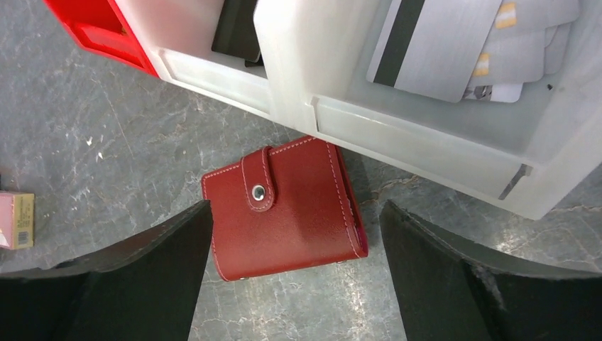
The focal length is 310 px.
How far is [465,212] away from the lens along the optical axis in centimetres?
16.1

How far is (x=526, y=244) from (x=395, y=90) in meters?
0.103

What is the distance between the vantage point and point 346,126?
149 mm

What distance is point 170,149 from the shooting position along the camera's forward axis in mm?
265

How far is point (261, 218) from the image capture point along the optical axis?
0.634 feet

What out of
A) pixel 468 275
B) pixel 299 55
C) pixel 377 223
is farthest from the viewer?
pixel 377 223

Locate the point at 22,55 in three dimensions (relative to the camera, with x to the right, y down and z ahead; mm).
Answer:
(-360, -151, 396)

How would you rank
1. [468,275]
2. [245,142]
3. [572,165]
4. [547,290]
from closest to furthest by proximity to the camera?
1. [547,290]
2. [468,275]
3. [572,165]
4. [245,142]

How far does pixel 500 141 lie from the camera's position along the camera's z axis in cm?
15.2

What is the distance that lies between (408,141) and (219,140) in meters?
0.152

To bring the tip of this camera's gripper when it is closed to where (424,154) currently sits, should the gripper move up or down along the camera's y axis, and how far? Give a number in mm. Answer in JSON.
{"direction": "up", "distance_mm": 24}

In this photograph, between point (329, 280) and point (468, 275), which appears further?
point (329, 280)

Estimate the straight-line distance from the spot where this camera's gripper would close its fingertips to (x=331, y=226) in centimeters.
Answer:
3.3

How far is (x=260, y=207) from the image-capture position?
0.190 metres

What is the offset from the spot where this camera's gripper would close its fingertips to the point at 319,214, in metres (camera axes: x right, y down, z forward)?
(0.013, 0.008, 0.026)

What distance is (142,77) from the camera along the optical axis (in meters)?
0.284

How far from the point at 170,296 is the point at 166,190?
18.7 cm

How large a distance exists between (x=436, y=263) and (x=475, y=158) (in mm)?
57

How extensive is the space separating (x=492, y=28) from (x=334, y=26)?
0.255 feet

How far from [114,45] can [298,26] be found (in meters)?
0.196

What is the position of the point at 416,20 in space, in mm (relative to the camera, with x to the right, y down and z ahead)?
(63, -81, 164)

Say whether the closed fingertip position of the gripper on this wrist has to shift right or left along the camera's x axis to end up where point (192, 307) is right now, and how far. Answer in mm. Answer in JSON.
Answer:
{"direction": "left", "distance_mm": 39}

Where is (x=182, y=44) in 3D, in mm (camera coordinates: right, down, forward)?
(-83, -90, 215)

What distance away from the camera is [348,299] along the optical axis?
0.189 m

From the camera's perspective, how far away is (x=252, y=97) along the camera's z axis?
0.585ft

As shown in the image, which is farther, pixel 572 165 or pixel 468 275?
pixel 572 165

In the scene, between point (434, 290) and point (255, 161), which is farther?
point (255, 161)
